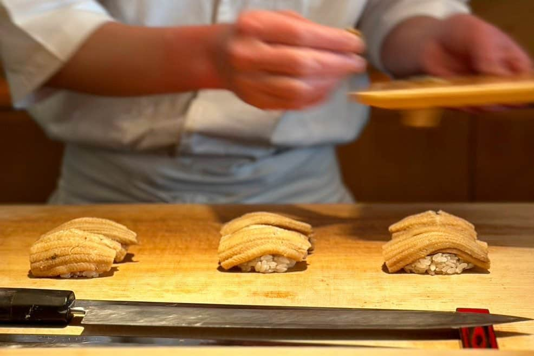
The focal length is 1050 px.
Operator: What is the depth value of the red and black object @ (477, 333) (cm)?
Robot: 55.9
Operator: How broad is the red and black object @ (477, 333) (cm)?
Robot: 1.9
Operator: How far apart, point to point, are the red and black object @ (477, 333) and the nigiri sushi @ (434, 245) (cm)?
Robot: 9.0
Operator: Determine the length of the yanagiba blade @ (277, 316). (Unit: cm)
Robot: 24.4
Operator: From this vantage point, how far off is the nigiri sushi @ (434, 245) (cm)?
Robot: 63.7
